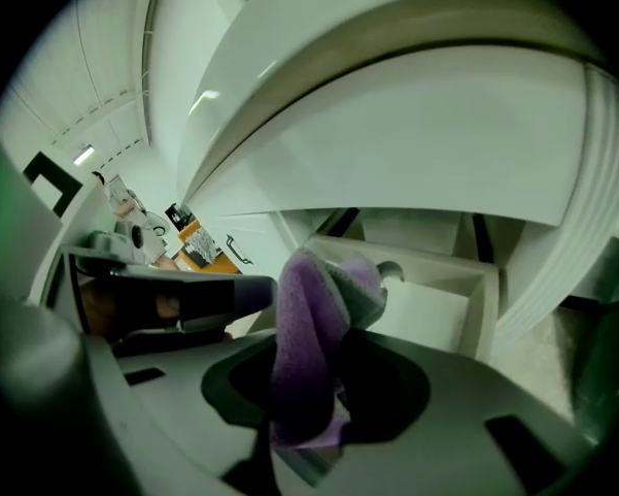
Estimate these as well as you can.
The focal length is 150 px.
**Tell which is farther away: the purple cloth at (302, 304) or the drawer at (420, 261).**
drawer

**Give the depth of pixel (428, 261) relative to the camera. Measure in cm. Just the number.**
13.8

**Depth-wise, pixel (277, 194) or pixel (385, 198): which comes first?**
pixel (385, 198)

**depth from camera for pixel (420, 306)
Measure in cm. Just the number.**
15.9

**What is the distance between the camera and pixel (286, 203)? Measure in cm. Just the number.**
17.5

**Which sits closer to the camera, pixel (307, 174) or pixel (424, 190), in this frame?**
pixel (424, 190)

